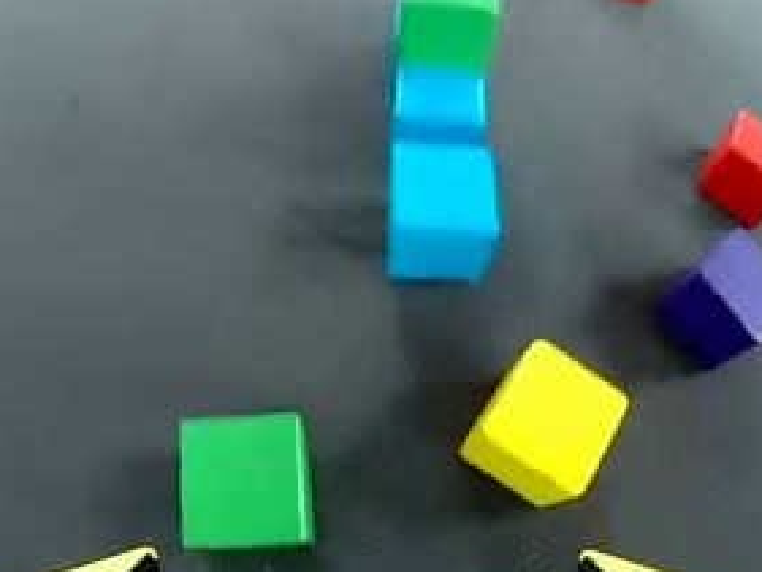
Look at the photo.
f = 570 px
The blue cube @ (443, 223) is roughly 3.0 centimetres across.
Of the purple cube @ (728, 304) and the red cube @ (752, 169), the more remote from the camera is the red cube.
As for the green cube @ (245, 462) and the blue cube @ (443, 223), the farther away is the blue cube.
